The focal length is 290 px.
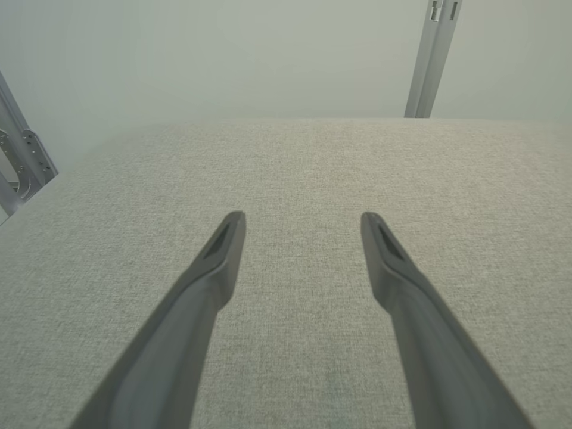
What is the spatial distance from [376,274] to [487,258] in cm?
17.0

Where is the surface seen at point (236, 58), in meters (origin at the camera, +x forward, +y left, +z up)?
(0.642, 0.111, 0.351)

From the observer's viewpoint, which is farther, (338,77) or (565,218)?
(338,77)

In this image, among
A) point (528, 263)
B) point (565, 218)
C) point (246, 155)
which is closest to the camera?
point (528, 263)

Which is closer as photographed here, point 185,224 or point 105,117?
point 185,224

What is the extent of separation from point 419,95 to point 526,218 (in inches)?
22.53

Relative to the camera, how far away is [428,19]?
59.6 centimetres

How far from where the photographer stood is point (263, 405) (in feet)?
0.49

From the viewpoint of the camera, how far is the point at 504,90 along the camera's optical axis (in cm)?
68.9

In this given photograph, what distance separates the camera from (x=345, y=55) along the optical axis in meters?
0.64

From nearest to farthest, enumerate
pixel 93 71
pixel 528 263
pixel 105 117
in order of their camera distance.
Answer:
pixel 528 263 < pixel 93 71 < pixel 105 117

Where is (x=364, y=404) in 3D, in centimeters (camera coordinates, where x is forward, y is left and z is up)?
(14.8, -4.0, -9.8)

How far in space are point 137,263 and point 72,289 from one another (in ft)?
0.15

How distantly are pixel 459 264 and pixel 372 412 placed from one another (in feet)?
0.39

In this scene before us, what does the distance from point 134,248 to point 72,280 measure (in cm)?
4.6

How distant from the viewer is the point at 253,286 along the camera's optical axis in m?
0.20

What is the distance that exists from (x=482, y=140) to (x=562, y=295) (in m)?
0.23

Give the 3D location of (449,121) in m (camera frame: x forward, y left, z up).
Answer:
(0.409, -0.238, 0.135)

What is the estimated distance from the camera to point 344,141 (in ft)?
1.16

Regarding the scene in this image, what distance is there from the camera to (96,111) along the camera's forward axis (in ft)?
2.33

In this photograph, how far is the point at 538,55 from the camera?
2.083 ft

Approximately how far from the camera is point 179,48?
62.6 centimetres
